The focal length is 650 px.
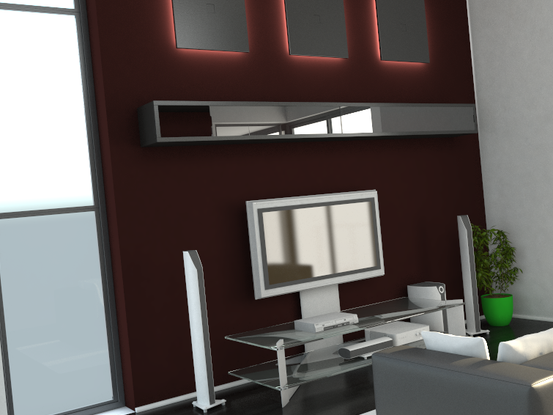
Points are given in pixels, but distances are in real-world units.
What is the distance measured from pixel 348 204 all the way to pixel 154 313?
201 cm

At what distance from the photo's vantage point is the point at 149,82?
5021mm

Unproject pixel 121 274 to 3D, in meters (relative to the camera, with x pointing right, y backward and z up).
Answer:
(-1.16, -4.83, -0.50)

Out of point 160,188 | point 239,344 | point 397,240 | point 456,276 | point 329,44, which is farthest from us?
point 456,276

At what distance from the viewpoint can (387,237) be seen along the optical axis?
20.9ft

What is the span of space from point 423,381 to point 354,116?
3.25 meters

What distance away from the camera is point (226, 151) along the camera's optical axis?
5.39 m

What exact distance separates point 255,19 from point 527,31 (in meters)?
2.91

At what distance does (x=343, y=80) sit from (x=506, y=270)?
2613 mm

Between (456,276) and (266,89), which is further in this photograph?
(456,276)

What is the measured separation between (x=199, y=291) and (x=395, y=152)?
2747 mm

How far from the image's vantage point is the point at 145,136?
16.0 feet

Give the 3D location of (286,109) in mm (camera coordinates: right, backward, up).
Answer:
(84, -5392, 809)

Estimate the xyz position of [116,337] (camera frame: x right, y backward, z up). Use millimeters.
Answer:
(-1234, -4974, -1005)

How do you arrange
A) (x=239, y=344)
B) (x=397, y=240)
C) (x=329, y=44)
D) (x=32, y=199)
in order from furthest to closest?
(x=397, y=240) > (x=329, y=44) > (x=239, y=344) > (x=32, y=199)

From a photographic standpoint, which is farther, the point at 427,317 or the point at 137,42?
the point at 427,317

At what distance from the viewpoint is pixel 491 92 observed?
7064 mm

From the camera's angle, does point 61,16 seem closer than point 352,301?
Yes

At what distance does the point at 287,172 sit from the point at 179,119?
1.12 meters

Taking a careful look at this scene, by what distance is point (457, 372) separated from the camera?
2.85 m

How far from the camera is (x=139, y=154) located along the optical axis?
494cm

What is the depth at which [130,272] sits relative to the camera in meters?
4.85

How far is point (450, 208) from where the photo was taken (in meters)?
6.92
